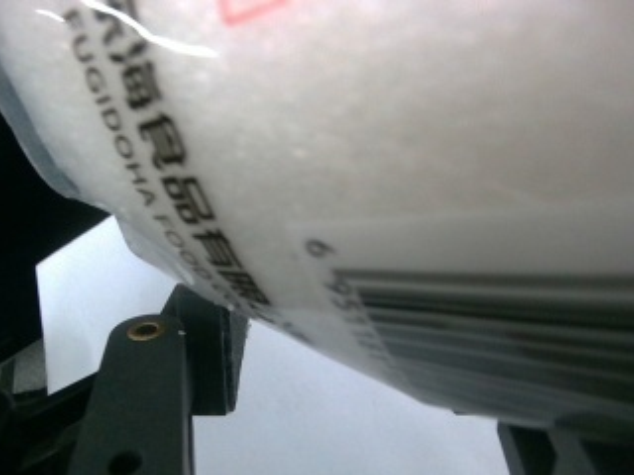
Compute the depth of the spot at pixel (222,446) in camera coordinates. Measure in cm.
about 18.6 cm
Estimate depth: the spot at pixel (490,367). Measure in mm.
about 53 mm
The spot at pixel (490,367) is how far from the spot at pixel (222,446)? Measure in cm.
about 16.6 cm
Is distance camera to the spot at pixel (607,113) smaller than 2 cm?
no
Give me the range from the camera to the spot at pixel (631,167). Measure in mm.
about 35 mm
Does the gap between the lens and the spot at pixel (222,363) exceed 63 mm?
yes
